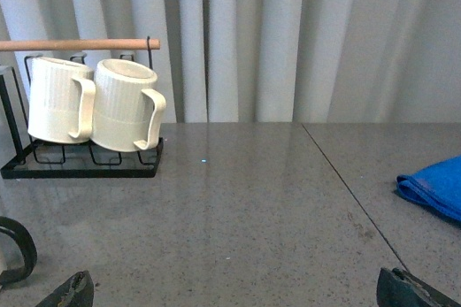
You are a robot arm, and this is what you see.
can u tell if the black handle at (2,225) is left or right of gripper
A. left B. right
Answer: A. left
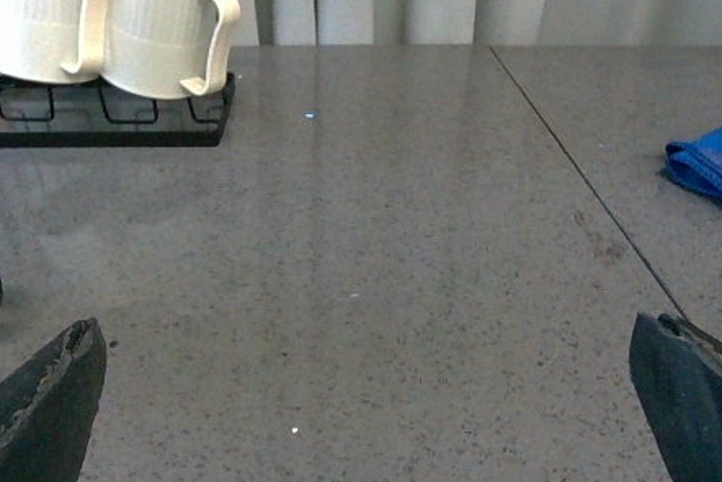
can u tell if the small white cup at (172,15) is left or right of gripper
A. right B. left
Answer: B. left
